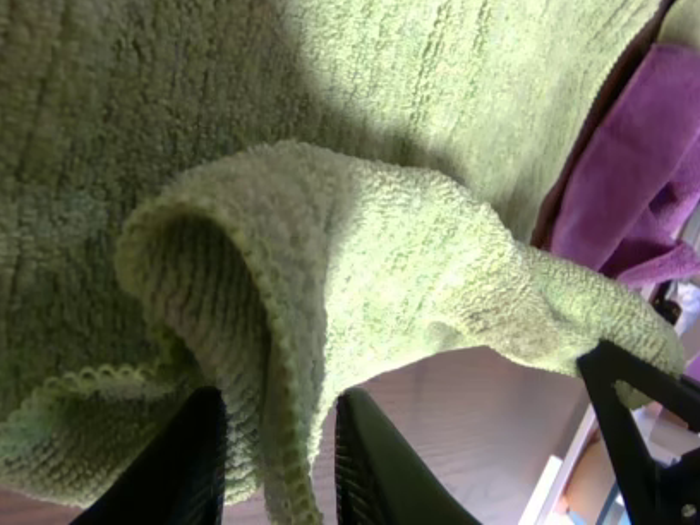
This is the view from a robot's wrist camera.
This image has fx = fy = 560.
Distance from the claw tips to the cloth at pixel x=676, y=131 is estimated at thirty-four centimetres.
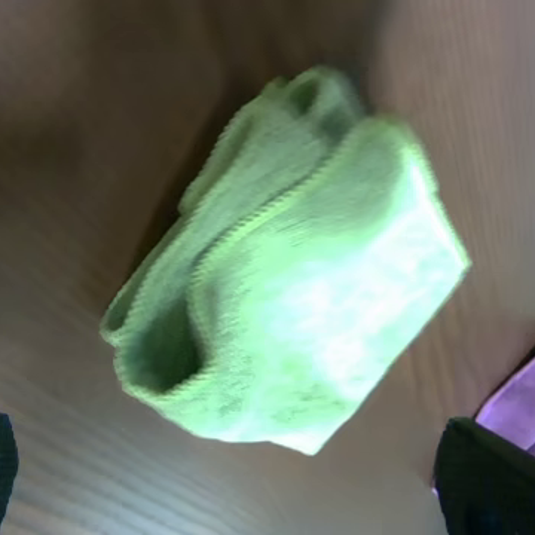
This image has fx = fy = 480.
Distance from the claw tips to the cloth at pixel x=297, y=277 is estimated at nine centimetres.
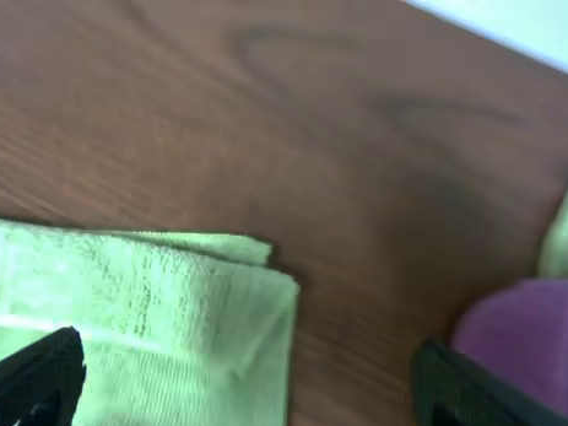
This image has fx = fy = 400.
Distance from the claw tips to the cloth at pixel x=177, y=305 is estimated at ten centimetres.
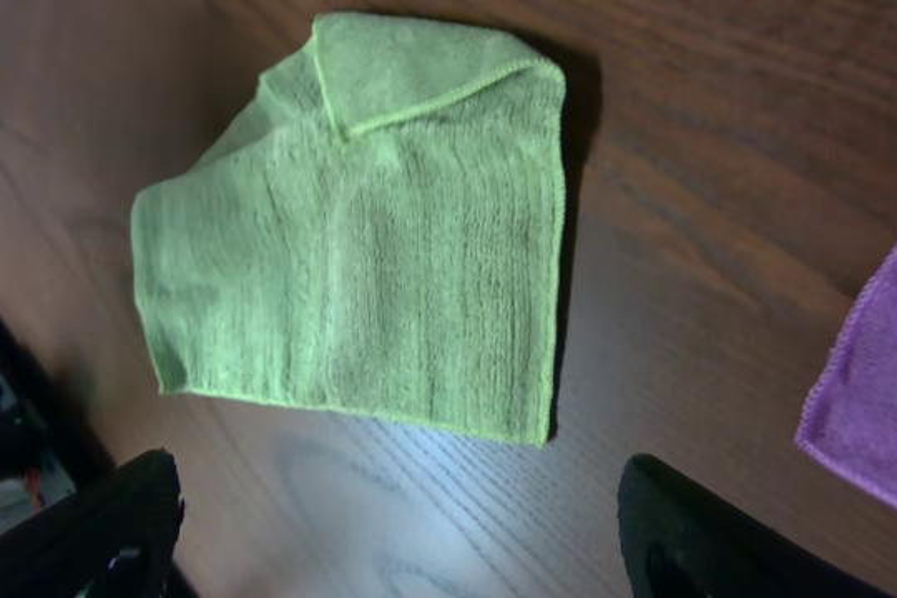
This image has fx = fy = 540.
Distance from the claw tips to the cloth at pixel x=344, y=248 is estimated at twenty-two centimetres.
